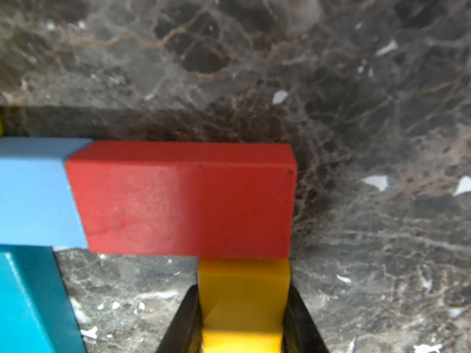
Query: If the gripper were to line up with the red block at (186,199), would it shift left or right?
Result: Left
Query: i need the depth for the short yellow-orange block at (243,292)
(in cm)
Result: Approx. 7.7 cm
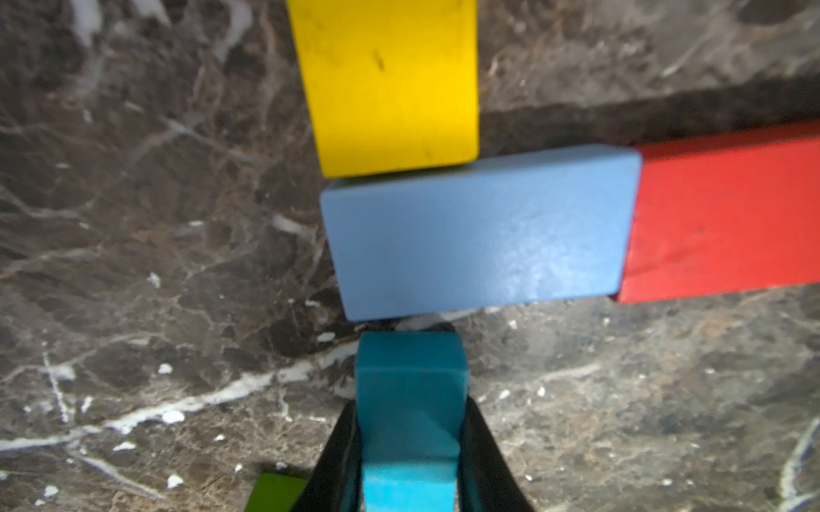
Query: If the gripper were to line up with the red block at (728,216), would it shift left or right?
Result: Right
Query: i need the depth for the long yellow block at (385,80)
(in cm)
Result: Approx. 4.7 cm
